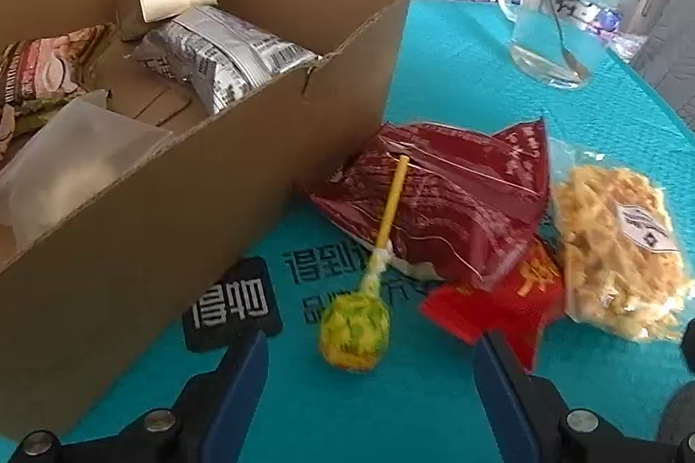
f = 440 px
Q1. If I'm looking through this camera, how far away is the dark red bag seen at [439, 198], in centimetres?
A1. 16.0

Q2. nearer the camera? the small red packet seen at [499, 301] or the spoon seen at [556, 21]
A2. small red packet

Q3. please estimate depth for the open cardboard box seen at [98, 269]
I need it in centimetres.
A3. 9.5

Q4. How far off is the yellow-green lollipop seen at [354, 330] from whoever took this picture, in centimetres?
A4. 13.9

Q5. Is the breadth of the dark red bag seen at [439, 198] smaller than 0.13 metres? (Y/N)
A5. Y

